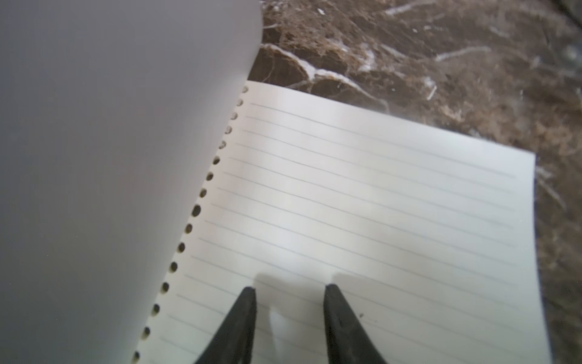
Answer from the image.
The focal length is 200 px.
- the small notebook at <376, 203> approach depth from the gripper tips: 3 centimeters
- the small notebook at <376, 203> left or right of hand: Right
- wrist frame vert delta from the tool axis to the small notebook at <376, 203>: Up 3 centimeters
